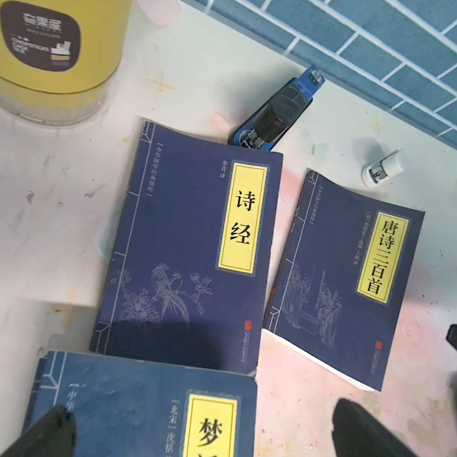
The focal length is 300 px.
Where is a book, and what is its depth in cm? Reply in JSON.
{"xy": [341, 282], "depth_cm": 30.6}
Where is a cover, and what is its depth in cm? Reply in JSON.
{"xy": [164, 420], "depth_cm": 17.6}
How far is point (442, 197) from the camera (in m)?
0.449
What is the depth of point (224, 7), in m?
0.370
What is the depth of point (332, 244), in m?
0.317
